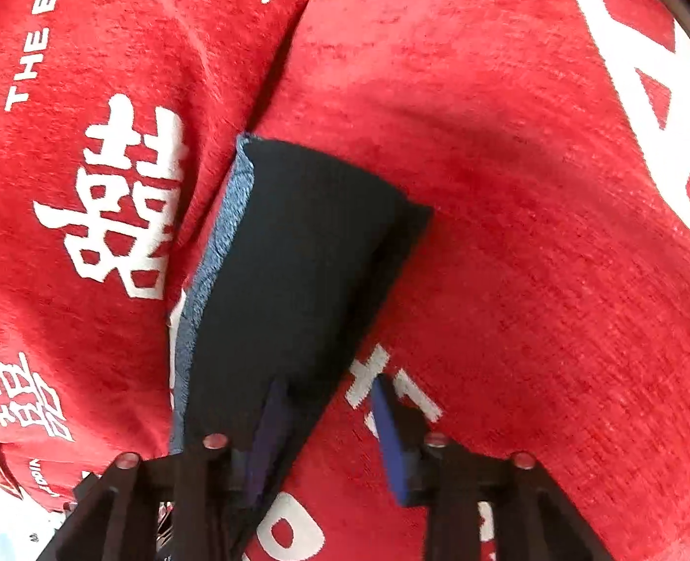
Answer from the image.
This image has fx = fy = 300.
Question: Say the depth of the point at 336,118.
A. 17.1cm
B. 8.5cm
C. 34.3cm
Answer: A.

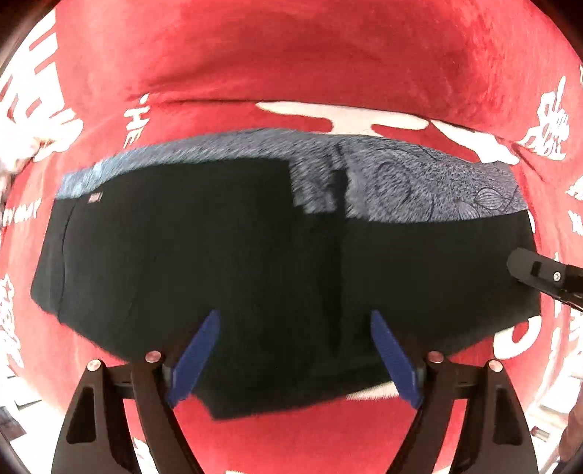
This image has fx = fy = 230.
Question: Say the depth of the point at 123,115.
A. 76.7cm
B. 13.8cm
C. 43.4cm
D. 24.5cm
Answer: D.

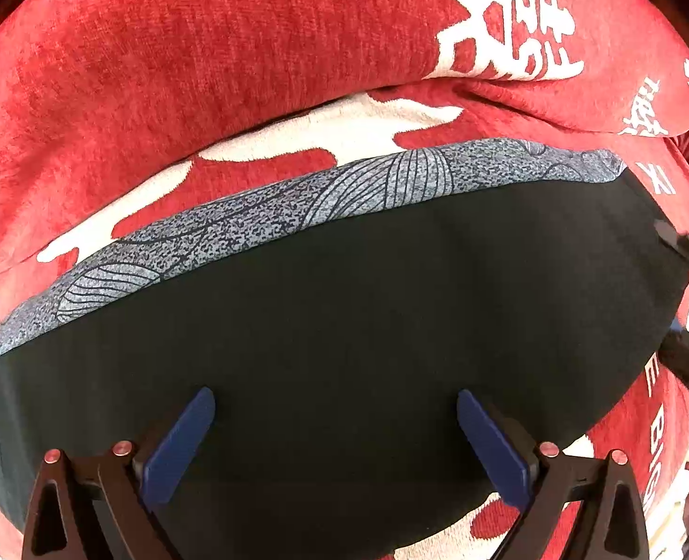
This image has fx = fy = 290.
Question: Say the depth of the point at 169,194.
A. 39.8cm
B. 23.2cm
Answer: B.

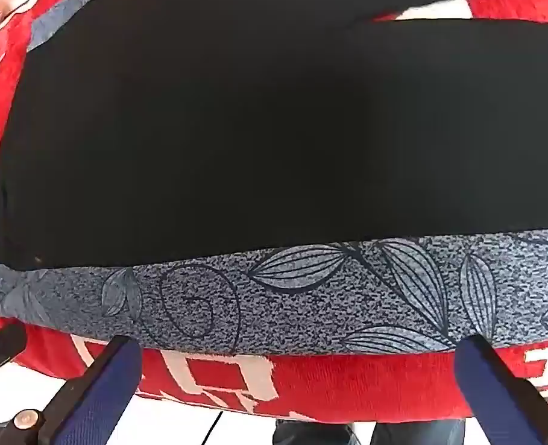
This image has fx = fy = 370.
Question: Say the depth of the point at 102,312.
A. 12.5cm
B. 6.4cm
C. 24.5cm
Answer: C.

